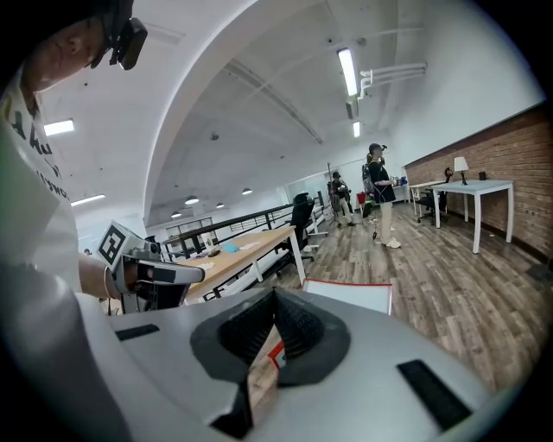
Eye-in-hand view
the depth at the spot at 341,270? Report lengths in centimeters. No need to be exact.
Approximately 156 cm
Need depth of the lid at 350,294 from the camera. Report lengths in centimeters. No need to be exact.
Approximately 43 cm
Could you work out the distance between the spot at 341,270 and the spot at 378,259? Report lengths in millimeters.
Approximately 558 mm
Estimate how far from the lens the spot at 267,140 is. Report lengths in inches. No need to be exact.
Approximately 161 in
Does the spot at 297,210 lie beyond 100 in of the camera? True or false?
False
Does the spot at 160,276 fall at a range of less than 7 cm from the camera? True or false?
False
